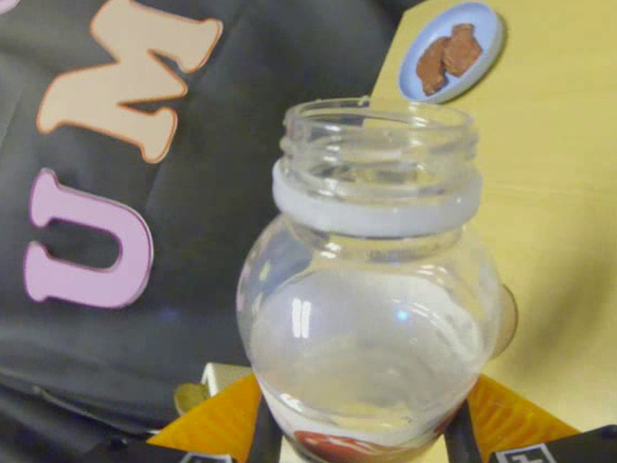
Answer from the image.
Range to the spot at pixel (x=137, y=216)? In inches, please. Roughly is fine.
26 in from the camera.
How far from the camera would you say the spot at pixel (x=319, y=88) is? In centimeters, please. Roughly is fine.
I'd estimate 69 cm.
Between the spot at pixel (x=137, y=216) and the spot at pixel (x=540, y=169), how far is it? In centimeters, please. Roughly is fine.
Somewhere around 67 cm.
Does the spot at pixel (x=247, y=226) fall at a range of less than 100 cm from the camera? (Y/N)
Y.
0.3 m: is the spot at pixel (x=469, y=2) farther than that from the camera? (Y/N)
Y.
